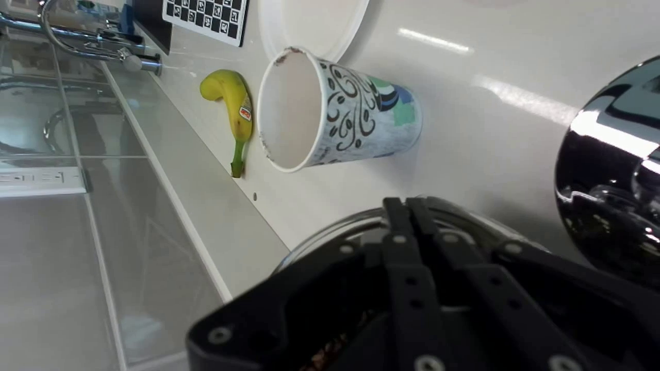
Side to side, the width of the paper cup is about 71 millimetres.
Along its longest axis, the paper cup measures 122 millimetres.
